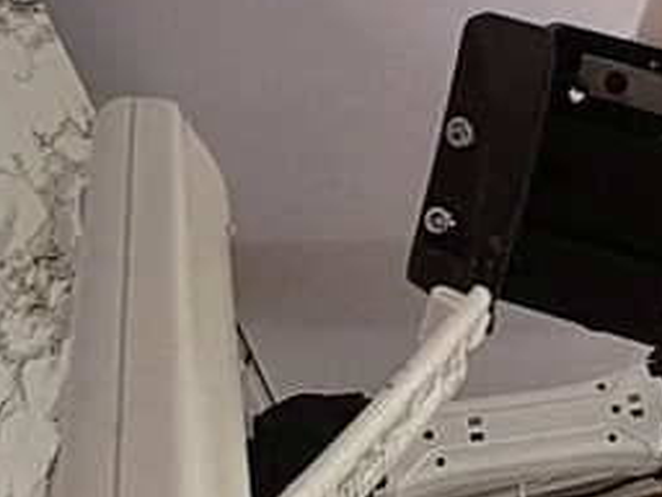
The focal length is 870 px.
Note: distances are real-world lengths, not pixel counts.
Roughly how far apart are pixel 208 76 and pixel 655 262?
51.1 cm

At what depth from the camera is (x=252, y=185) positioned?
0.708 metres

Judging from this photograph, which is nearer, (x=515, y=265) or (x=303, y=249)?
(x=515, y=265)

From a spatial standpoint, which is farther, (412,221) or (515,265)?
(412,221)

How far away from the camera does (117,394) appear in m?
0.089

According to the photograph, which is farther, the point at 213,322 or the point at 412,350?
the point at 412,350

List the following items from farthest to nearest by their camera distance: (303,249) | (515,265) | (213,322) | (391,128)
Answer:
(303,249)
(391,128)
(515,265)
(213,322)

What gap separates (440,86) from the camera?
25.88 inches

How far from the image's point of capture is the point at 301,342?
0.776 metres

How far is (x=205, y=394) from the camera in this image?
9.5 cm

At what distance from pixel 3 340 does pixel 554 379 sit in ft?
1.727

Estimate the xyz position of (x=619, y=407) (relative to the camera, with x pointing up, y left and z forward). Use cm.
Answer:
(-10.1, -18.4, 53.0)

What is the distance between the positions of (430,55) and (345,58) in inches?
2.57

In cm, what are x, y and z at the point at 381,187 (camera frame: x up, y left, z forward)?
(4.8, -4.0, 70.0)

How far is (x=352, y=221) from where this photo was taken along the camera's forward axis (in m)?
0.716

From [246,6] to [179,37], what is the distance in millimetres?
59

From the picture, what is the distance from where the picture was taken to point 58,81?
59.4cm

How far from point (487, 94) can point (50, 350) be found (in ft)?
1.264

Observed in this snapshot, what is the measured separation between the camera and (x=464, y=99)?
0.623 ft

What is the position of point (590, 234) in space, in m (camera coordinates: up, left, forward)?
(0.003, -0.065, 0.211)

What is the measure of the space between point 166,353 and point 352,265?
25.27 inches

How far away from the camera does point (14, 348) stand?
0.468 meters

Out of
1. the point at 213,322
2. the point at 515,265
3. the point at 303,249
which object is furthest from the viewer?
the point at 303,249
